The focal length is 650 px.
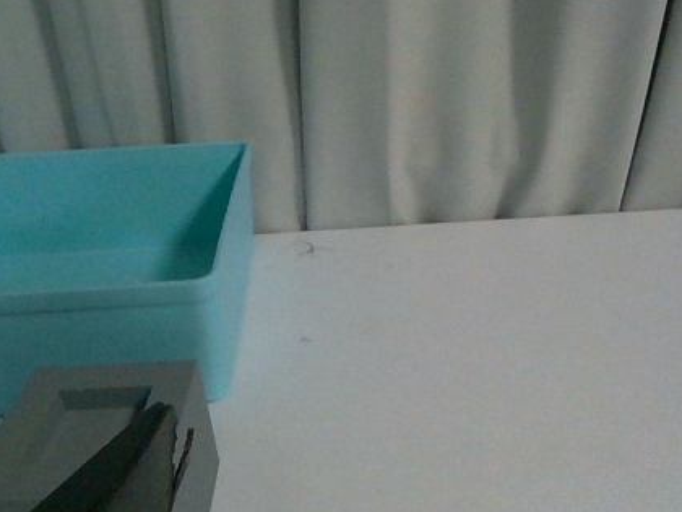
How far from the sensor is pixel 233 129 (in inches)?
23.12

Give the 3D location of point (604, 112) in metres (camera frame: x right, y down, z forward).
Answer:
(0.244, -0.132, 0.589)

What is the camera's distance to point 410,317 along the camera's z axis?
20.18 inches

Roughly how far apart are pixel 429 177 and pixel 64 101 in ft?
1.124

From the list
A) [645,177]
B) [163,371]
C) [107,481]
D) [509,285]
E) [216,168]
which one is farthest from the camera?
[645,177]

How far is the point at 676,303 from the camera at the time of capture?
0.514 m

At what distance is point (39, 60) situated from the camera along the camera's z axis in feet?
1.815

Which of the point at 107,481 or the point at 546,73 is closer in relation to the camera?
the point at 107,481

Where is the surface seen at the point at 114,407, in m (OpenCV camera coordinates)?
(-0.118, 0.079, 0.340)

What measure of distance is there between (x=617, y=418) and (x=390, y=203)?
0.302 metres

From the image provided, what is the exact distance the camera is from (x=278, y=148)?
60.5 centimetres

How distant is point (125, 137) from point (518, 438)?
1.365ft

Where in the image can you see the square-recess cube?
(107, 426)

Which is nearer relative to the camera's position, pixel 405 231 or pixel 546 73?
pixel 546 73

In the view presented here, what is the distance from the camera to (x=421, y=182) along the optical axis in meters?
0.638

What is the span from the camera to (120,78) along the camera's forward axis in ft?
1.810

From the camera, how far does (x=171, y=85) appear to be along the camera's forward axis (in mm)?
564

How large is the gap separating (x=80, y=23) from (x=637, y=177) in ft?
1.732
